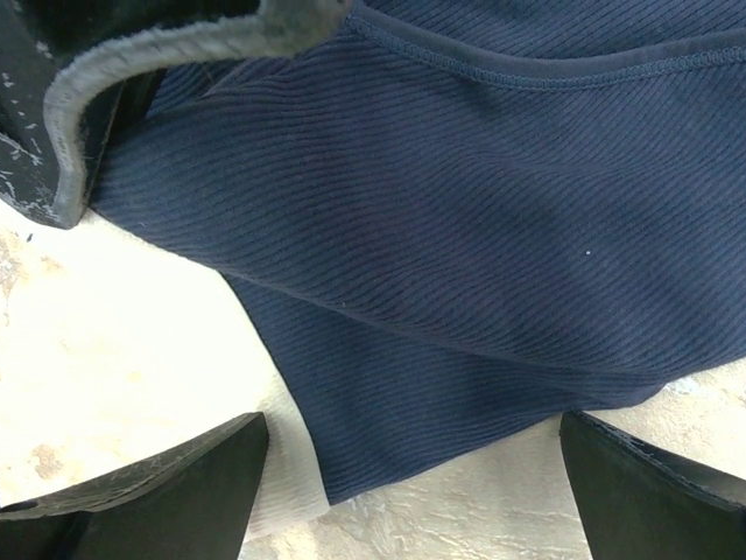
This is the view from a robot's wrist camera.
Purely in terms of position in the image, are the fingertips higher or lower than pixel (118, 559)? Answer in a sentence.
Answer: In the image, the fingertips appear higher than pixel (118, 559).
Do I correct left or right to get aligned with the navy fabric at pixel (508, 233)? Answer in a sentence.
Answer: To center on the navy fabric at pixel (508, 233), the arm must translate right.
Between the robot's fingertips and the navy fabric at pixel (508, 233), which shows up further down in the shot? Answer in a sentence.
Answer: The robot's fingertips are further down in the shot.
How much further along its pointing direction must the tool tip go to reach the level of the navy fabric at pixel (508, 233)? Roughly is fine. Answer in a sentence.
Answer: The navy fabric at pixel (508, 233) lies ahead of the gripper tips, along the gripper axis, by 1 inch.
